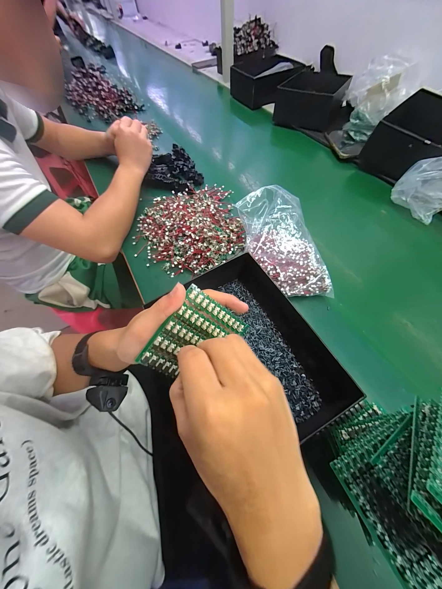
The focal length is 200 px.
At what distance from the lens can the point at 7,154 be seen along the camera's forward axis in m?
0.325

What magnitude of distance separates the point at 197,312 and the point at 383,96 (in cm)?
88.5

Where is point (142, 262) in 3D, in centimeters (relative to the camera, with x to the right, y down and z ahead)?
(-17.5, -7.2, 44.3)

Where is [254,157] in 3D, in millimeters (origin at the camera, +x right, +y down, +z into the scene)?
(157, -636, 924)

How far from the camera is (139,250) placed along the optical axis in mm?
449

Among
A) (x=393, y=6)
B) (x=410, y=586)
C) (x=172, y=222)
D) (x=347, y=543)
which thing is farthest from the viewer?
(x=393, y=6)

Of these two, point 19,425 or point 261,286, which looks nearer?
point 19,425

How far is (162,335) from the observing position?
18.7 centimetres

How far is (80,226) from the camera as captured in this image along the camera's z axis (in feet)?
1.278

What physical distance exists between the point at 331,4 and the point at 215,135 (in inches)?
23.77

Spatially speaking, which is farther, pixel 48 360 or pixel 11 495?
pixel 48 360

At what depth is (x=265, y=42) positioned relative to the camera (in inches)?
35.65

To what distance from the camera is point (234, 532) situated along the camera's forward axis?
0.372 ft

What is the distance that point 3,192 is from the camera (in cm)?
32.1

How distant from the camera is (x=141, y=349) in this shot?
0.598 ft

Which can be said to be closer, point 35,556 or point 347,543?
point 35,556

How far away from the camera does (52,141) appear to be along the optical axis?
604 mm

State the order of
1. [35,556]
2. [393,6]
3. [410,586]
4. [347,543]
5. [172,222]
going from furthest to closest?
1. [393,6]
2. [172,222]
3. [347,543]
4. [35,556]
5. [410,586]

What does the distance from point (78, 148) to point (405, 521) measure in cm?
98.0

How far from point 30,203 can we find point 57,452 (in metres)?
0.388

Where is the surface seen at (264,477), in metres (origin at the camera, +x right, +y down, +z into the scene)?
(0.023, 0.098, 0.107)

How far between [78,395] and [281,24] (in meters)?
1.620

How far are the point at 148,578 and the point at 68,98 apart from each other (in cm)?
149.9
